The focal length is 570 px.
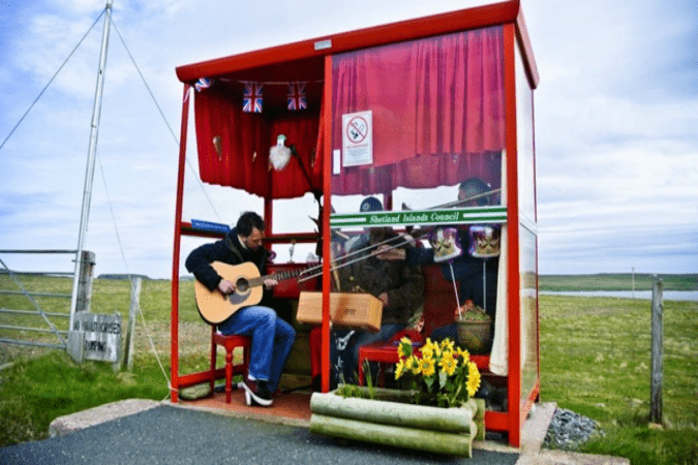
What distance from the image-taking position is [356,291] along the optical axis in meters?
4.57

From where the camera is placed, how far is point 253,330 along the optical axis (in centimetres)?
522

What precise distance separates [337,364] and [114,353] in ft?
13.2

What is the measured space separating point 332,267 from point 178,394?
2.08 metres

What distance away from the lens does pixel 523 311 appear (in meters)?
4.43

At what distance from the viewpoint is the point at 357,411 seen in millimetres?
4020

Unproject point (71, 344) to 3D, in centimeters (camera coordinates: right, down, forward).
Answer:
(-372, 150, 767)

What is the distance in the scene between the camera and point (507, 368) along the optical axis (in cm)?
404

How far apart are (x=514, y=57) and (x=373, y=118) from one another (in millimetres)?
1156

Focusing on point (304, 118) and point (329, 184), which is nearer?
point (329, 184)

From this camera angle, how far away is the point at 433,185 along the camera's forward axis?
4.40 m

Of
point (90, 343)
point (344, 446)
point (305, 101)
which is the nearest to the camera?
point (344, 446)

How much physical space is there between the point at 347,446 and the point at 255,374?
1364 mm

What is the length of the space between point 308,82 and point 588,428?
4.26m

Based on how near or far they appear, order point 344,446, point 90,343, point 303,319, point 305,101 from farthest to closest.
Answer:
point 90,343
point 305,101
point 303,319
point 344,446

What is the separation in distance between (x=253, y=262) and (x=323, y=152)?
1.40m

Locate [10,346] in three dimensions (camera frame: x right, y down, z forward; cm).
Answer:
(-508, 172, 859)

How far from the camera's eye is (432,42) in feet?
14.6

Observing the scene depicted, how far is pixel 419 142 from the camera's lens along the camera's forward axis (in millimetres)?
4441

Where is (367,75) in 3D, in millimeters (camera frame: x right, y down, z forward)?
(152, -1278, 4664)

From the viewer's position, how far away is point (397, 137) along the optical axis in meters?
4.51

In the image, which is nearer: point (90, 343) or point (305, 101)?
point (305, 101)

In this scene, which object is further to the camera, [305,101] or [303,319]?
[305,101]
